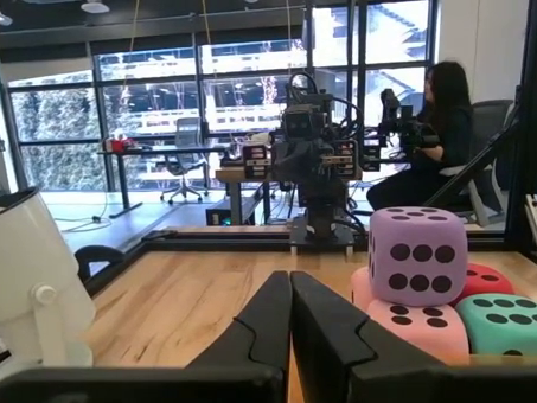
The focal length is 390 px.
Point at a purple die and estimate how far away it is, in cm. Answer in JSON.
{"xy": [416, 241], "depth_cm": 34.6}
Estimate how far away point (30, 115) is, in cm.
474.5
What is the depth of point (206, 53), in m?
4.235
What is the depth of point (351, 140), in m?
0.573
